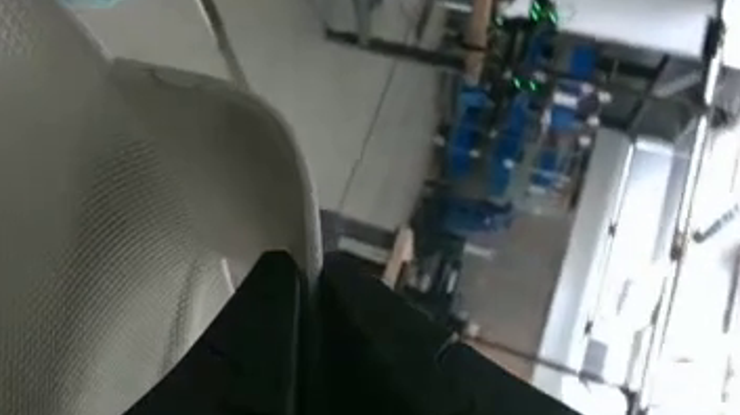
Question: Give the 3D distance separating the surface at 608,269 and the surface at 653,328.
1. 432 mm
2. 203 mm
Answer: 1. 432 mm

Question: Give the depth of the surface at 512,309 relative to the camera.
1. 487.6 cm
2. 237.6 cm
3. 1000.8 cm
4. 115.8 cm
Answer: 1. 487.6 cm

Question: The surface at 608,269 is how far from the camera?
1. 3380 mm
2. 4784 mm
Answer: 2. 4784 mm

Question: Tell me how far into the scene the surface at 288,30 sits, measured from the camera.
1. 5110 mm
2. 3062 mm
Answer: 2. 3062 mm

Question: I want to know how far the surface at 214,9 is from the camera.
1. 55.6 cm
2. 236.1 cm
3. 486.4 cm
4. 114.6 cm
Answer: 2. 236.1 cm

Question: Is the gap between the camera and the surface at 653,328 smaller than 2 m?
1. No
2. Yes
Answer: 1. No

